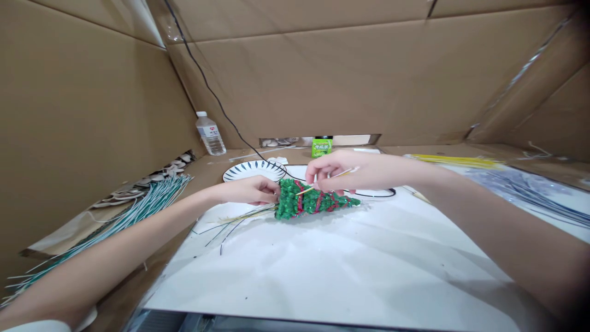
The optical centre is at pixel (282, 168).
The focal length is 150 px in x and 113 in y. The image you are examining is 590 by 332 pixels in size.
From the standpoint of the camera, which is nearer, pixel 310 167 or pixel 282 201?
pixel 310 167

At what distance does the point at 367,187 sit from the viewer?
14.9cm

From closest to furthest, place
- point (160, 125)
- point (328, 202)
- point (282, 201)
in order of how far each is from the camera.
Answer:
1. point (282, 201)
2. point (328, 202)
3. point (160, 125)

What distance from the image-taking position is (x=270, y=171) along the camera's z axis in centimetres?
47.2

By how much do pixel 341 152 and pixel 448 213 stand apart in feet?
0.456

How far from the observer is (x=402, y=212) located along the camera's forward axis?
28.3 cm

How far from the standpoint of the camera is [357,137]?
61.9 cm

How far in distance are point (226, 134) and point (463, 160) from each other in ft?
2.656

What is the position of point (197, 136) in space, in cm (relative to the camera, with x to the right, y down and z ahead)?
(-33.7, -17.1, 57.9)

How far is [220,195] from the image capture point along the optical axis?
0.659ft

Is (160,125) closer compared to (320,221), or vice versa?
(320,221)

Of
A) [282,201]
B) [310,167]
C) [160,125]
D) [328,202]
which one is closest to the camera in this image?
[310,167]

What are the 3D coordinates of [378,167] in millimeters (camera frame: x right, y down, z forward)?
(95, -2, 143)

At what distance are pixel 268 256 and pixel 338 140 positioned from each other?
0.599m

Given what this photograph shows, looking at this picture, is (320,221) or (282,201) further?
(320,221)

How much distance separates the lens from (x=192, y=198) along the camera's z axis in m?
0.193

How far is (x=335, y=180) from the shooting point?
0.165 meters

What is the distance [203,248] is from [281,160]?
0.346 meters

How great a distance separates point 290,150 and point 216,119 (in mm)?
340

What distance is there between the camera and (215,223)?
0.884 ft

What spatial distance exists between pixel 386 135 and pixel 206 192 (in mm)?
674

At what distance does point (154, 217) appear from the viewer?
0.182m

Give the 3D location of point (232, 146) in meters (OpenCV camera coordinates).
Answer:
(-0.222, -0.134, 0.654)
